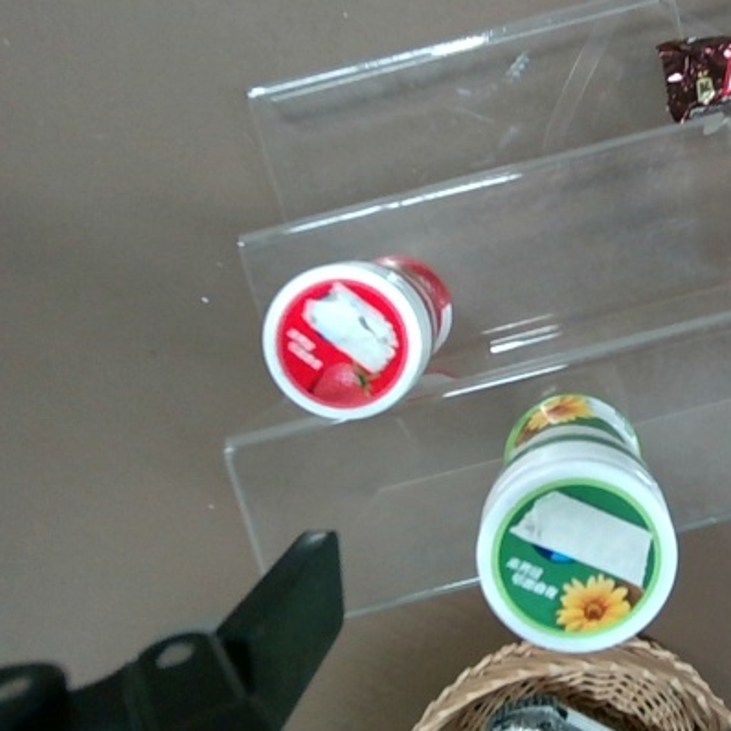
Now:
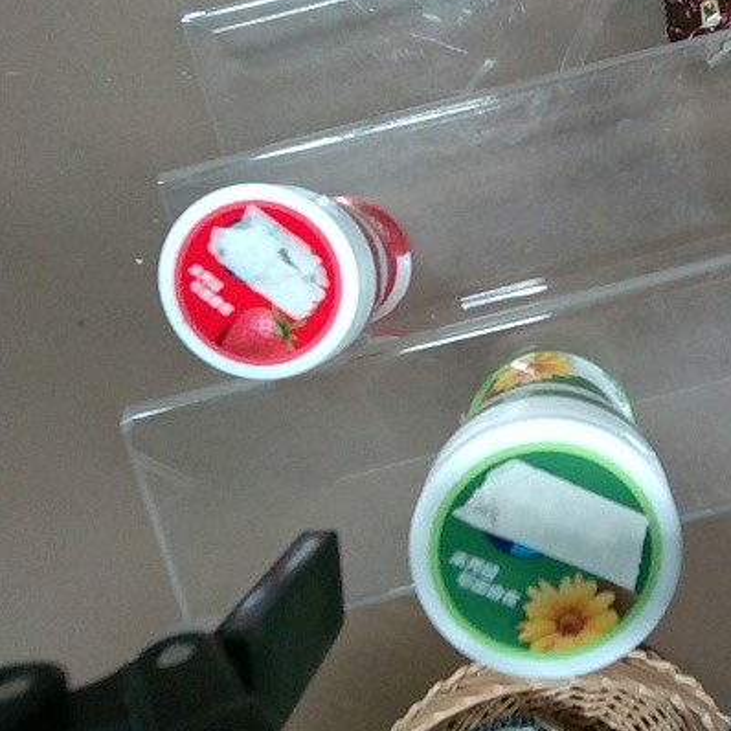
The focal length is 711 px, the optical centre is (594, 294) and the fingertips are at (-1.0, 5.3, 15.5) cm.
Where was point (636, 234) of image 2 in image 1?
[641, 286]
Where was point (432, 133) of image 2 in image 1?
[469, 201]
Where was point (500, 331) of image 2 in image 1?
[531, 377]
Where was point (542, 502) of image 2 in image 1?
[574, 522]
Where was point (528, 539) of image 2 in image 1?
[564, 549]
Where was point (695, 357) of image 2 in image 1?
[689, 398]
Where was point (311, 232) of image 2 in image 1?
[384, 303]
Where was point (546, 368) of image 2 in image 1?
[570, 410]
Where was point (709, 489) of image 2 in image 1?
[701, 505]
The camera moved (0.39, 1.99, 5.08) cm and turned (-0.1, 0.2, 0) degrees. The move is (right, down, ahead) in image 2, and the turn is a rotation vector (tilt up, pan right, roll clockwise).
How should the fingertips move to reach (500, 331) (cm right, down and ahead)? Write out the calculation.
Same point in image 1: (531, 377)
Lens distortion: small
Without the rotation = (531, 377) rotated by (0.1, -0.2, 0) degrees = (529, 376)
Shift in y = 376 − 331 = 45 px
Pixels from centre = 376 − 294 = 82 px
Depth = (focal length × move down − pixels from centre × move ahead) ÷ shift = (711 × 1.99 − 82 × 5.08) ÷ 45 = (1414.89 − 416.56) ÷ 45 = 998.33 ÷ 45 = 22.2 cm
Right of the camera = (x − centre x) × depth ÷ focal length = (500 − 594) × 22.2 ÷ 711 = -2.9 cm
Down from the camera = (y − centre y) × depth ÷ focal length = (331 − 294) × 22.2 ÷ 711 = 1.2 cm
Offset = (right, down, depth) − fingertips = (-2.9, 1.2, 22.2) − (-1.0, 5.3, 15.5) = (-1.9, -4.1, 6.7) cm
Between the fingers? no
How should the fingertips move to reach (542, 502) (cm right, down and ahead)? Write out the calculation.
Same point in image 1: (574, 522)
Lens distortion: small
Without the rotation = (574, 522) rotated by (0.1, -0.2, 0) degrees = (572, 521)
Shift in x = 572 − 542 = 30 px
Pixels from centre = 572 − 594 = -22 px
Depth = (focal length × move right − pixels from centre × move ahead) ÷ shift = (711 × 0.39 − (-22) × 5.08) ÷ 30 = (277.29 − (-111.76)) ÷ 30 = 389.05 ÷ 30 = 13.0 cm
Right of the camera = (x − centre x) × depth ÷ focal length = (542 − 594) × 13.0 ÷ 711 = -1.0 cm
Down from the camera = (y − centre y) × depth ÷ focal length = (502 − 294) × 13.0 ÷ 711 = 3.8 cm
Offset = (right, down, depth) − fingertips = (-1.0, 3.8, 13.0) − (-1.0, 5.3, 15.5) = (0.0, -1.5, -2.5) cm
Between the fingers? no
